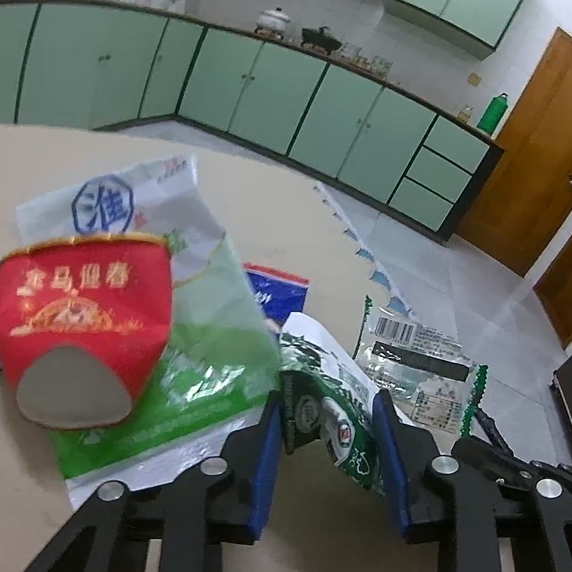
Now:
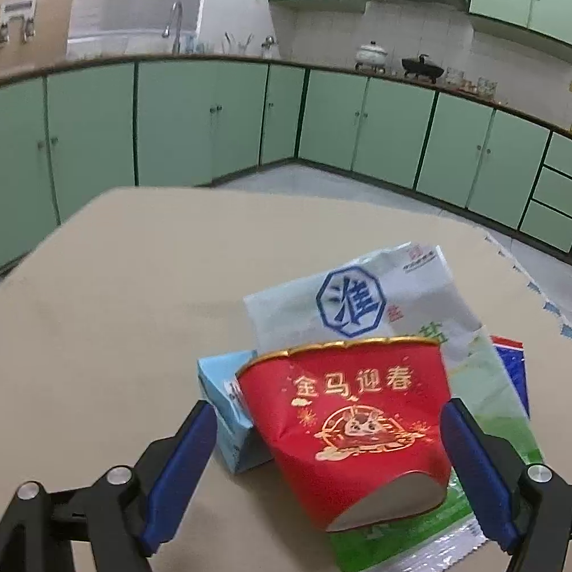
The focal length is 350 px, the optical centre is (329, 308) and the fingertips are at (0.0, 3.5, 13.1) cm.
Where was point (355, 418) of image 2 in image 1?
[69, 310]
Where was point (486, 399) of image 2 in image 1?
[223, 309]
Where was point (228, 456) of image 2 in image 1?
out of view
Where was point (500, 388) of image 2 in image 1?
[240, 298]
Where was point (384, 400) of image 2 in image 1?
[101, 294]
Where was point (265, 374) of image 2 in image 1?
[6, 270]
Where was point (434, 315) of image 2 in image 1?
[176, 222]
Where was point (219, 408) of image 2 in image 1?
out of view
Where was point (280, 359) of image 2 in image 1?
[22, 256]
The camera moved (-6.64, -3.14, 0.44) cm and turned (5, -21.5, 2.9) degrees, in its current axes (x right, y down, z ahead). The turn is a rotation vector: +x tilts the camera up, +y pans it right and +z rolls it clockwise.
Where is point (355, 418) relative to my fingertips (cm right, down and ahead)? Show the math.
Same point in image 1: (69, 310)
Lens distortion: too large to triangulate
Depth by eye ≈ 12.8 cm
Right of the camera ≈ 1.0 cm
Down from the camera ≈ 4.2 cm
Offset = (right, down, depth) - fingertips = (1.0, 4.2, 12.8) - (0.0, 3.5, 13.1) = (1.0, 0.7, -0.3) cm
Between the fingers? yes
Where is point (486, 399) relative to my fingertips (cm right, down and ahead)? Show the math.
Same point in image 1: (223, 309)
Lens distortion: too large to triangulate
Depth by eye ≈ 15.5 cm
Right of the camera ≈ 7.7 cm
Down from the camera ≈ 4.5 cm
Offset = (right, down, depth) - fingertips = (7.7, 4.5, 15.5) - (0.0, 3.5, 13.1) = (7.7, 1.0, 2.4) cm
Between the fingers? no
